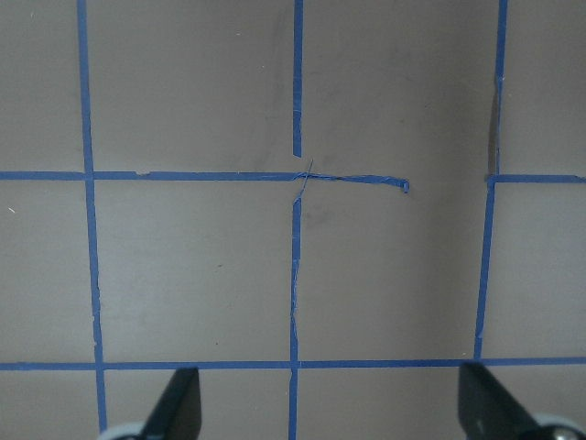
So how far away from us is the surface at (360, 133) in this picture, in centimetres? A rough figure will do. 50 centimetres
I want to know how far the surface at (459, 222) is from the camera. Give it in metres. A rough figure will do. 0.52 metres
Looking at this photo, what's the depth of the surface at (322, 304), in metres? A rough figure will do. 0.53 metres
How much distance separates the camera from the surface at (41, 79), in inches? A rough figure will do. 19 inches
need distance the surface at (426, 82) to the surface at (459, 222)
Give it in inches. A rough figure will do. 7 inches
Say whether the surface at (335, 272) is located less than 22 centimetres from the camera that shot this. no
